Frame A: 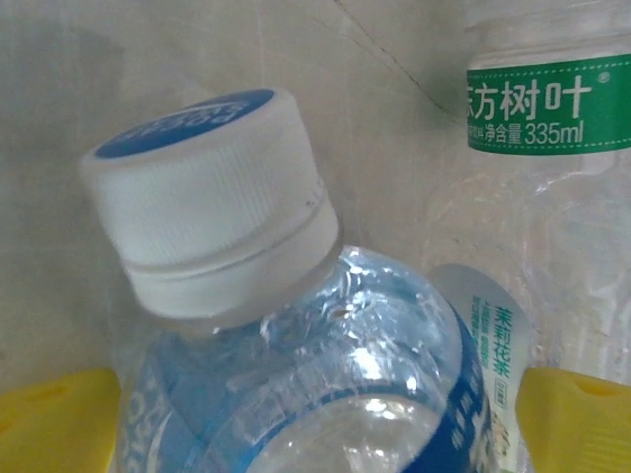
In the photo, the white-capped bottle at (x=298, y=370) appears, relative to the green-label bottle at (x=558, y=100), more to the left.
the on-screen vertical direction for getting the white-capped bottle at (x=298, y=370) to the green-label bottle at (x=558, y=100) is up
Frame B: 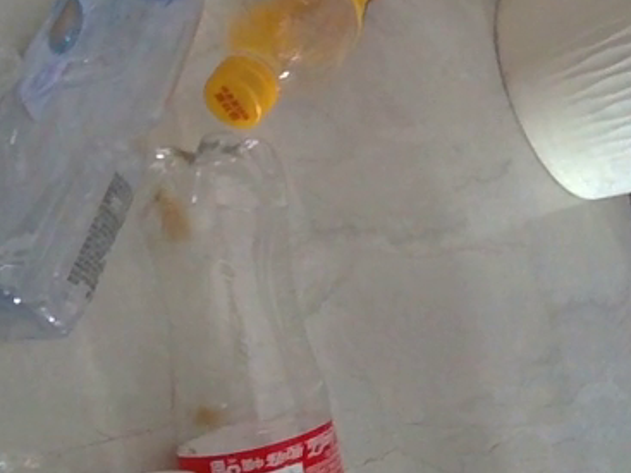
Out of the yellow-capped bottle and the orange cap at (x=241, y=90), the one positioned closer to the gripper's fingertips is the orange cap.
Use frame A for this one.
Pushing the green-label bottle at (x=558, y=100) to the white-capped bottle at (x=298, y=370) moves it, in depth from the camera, closer
